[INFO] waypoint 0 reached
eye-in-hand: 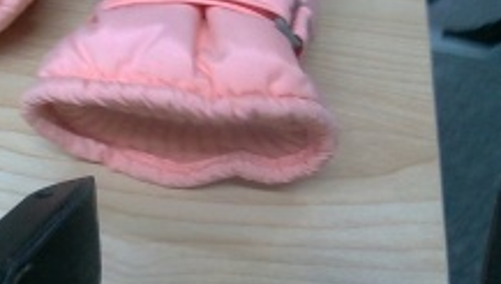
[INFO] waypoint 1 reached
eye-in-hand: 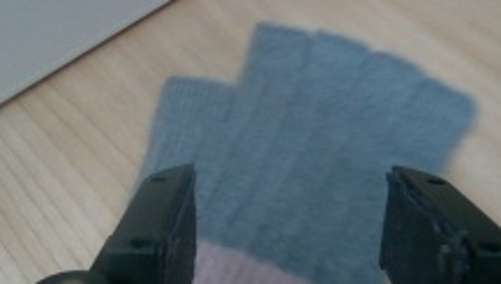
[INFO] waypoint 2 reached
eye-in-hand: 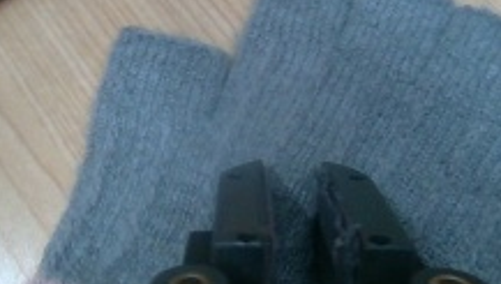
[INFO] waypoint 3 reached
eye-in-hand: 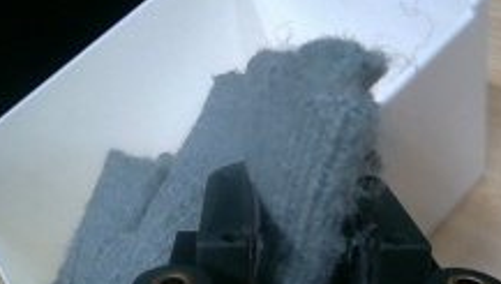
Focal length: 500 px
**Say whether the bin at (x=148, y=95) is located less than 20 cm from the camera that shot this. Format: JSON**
{"answer": false}

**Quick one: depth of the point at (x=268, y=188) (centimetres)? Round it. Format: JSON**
{"answer_cm": 9}

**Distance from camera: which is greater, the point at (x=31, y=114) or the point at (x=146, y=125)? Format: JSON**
{"answer": "point at (x=146, y=125)"}

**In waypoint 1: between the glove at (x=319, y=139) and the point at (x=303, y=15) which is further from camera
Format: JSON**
{"answer": "point at (x=303, y=15)"}

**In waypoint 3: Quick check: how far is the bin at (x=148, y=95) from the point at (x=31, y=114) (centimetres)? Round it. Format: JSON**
{"answer_cm": 9}

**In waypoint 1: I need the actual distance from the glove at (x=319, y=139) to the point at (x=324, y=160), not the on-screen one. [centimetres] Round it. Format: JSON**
{"answer_cm": 1}

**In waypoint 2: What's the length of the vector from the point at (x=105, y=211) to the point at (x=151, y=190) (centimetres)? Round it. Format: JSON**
{"answer_cm": 1}

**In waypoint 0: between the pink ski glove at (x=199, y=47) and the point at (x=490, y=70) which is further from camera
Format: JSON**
{"answer": "point at (x=490, y=70)"}

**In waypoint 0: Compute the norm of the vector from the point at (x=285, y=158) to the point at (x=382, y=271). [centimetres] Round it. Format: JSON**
{"answer_cm": 5}

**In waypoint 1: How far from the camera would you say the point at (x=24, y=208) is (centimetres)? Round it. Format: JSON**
{"answer_cm": 18}

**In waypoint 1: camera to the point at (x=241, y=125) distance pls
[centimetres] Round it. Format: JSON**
{"answer_cm": 19}

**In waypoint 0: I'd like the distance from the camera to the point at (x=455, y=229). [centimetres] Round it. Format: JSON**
{"answer_cm": 93}

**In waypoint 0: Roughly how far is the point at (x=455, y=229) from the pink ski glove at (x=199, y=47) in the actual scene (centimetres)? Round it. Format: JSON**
{"answer_cm": 89}

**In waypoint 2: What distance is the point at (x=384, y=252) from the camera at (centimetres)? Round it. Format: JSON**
{"answer_cm": 7}

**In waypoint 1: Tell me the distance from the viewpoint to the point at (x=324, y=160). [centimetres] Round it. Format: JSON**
{"answer_cm": 18}

